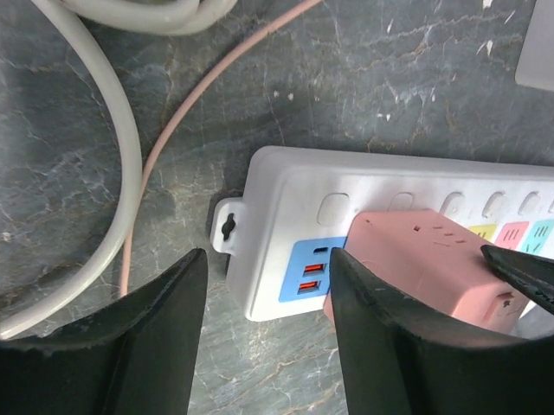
[INFO] axial distance tip to the white power strip at (518, 203) (millimeters): 66
[INFO] lateral gap to the white power strip at (518, 203) (millimeters; use signs: + is left): -155
